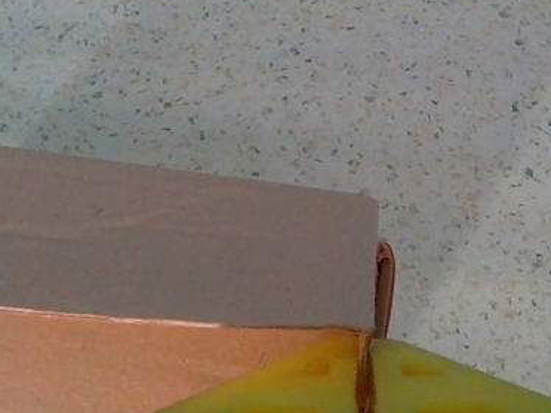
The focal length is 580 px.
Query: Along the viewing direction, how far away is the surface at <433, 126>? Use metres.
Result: 0.233 metres.
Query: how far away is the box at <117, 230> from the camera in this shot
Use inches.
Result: 4.3 inches.
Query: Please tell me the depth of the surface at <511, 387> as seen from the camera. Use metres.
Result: 0.073 metres.
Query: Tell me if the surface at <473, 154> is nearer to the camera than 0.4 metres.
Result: Yep.
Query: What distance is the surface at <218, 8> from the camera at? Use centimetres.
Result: 26.3 centimetres.
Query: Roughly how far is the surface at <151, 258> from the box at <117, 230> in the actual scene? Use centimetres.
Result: 0.9 centimetres.
